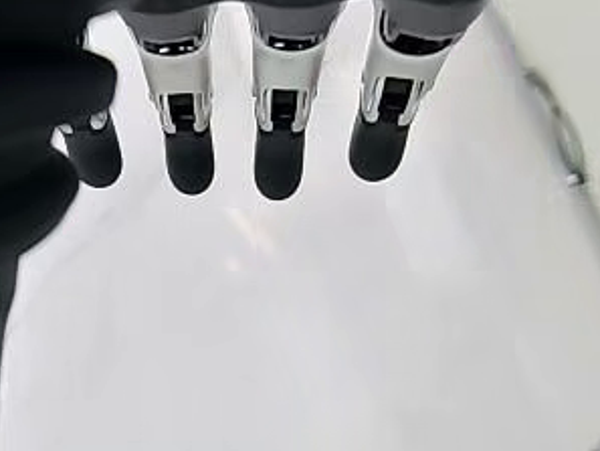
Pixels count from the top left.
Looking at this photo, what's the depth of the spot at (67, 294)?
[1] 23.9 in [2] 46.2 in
[1] 23.9 in
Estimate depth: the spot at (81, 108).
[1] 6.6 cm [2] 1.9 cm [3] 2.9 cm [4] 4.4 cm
[1] 6.6 cm
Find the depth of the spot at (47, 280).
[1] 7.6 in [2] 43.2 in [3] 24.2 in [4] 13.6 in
[3] 24.2 in
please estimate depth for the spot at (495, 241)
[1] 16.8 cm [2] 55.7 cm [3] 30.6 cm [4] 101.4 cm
[2] 55.7 cm
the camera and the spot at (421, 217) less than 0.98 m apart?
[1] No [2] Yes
[2] Yes
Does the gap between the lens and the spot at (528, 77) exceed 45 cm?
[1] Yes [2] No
[1] Yes
